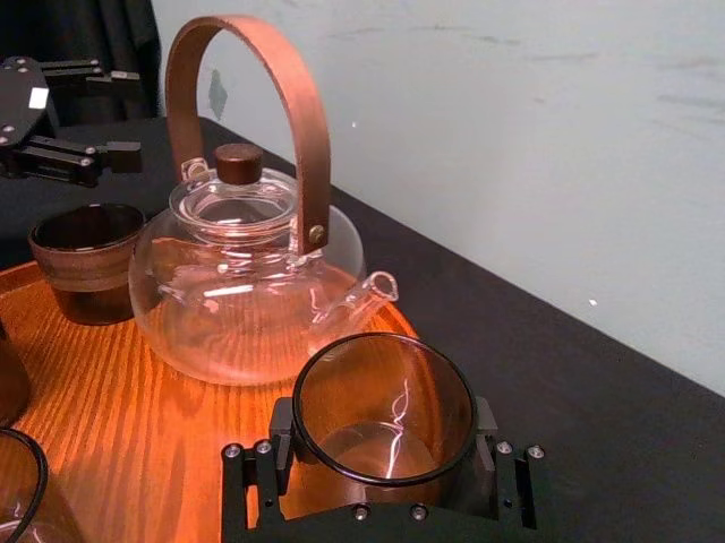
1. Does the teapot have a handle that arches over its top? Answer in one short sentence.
Yes, a handle arches over the top of the teapot.
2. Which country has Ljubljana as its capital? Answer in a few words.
Slovenia
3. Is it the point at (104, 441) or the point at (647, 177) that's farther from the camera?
The more distant is the point at (647, 177).
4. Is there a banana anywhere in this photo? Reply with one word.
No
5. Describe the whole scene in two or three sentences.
A clear glass teapot with a brown arched handle sits on an orange-brown wooden tray, with several dark-tinted cups around it. Black gripper jaws hold one of the cups in the foreground, and another black gripper is visible at the upper left. The tray rests on a black surface beside a pale wall.
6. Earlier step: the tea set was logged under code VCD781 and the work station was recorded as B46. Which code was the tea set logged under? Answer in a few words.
Code VCD781
